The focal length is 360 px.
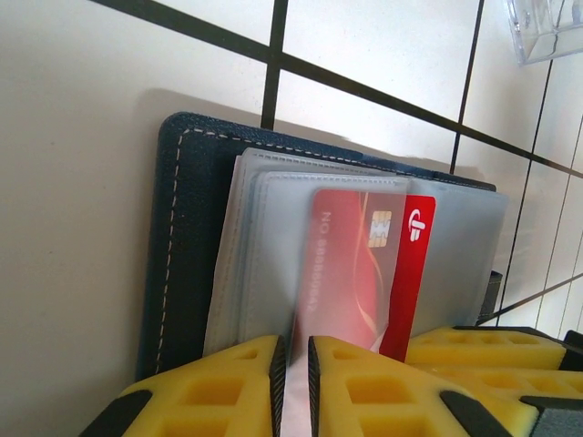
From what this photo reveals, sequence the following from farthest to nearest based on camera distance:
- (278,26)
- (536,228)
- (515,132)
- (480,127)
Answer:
1. (536,228)
2. (515,132)
3. (480,127)
4. (278,26)

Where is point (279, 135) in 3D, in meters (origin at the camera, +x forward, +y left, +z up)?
(0.083, 0.002, 0.020)

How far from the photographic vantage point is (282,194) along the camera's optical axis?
7.9cm

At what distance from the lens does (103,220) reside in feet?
0.222

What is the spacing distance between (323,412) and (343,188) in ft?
0.170

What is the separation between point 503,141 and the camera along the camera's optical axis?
184 millimetres

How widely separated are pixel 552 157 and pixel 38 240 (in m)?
0.292

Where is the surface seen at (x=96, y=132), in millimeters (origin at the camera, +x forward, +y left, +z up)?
(64, 35, 16)

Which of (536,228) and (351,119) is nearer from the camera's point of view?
(351,119)

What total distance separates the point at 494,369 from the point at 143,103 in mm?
126

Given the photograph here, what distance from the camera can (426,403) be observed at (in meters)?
0.060

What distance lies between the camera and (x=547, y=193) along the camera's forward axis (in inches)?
9.86

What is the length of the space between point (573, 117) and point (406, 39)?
22.1cm

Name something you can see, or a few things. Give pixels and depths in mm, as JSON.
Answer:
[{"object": "card holder", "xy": [188, 238], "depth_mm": 74}]

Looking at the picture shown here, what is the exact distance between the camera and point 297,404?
9.7cm

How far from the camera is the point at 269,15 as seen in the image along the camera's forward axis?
8.2cm

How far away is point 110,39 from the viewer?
6.3 centimetres

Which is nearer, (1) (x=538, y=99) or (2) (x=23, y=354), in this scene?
(2) (x=23, y=354)
